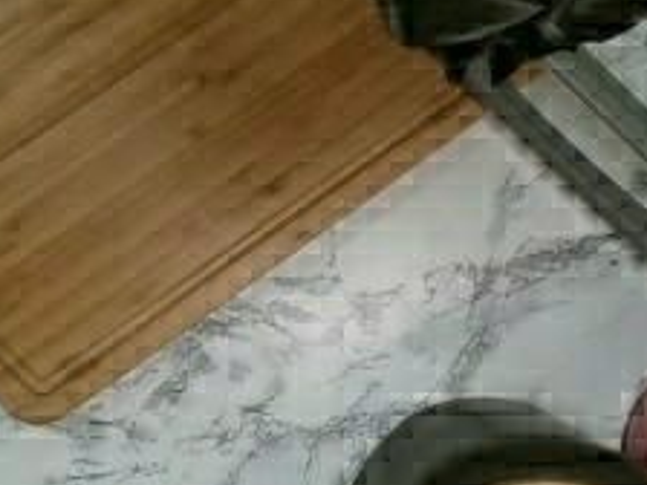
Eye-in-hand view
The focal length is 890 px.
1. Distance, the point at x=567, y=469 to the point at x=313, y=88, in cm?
25.1 cm.
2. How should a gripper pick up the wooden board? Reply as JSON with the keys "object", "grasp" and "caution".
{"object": "wooden board", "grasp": "pinch it firmly by an exposed edge", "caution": "keep it level and avoid hitting nearby items"}
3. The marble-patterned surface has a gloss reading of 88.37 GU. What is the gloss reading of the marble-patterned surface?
88.37 GU
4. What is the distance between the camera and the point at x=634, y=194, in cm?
52.1 cm.
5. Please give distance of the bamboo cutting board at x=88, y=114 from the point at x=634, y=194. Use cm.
31.8 cm.
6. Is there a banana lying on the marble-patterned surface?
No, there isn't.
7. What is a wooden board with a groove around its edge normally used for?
It is normally used for cutting food on, with the groove catching any juices.
